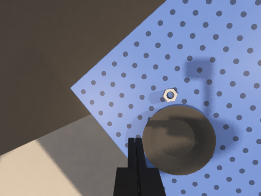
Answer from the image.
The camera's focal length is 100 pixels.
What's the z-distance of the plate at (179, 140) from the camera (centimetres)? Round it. From the viewpoint of this photo, the plate at (179, 140) is 23 cm away.
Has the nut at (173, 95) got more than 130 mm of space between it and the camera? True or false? True.
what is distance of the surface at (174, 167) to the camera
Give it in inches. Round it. The range from the camera to the surface at (174, 167) is 9 in.
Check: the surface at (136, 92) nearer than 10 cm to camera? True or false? False.
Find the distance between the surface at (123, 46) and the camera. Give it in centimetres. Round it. The estimated depth of the surface at (123, 46) from the camera is 23 cm.
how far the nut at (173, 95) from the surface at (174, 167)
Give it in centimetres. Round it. Straight-line distance, the nut at (173, 95) to the surface at (174, 167): 16 cm.
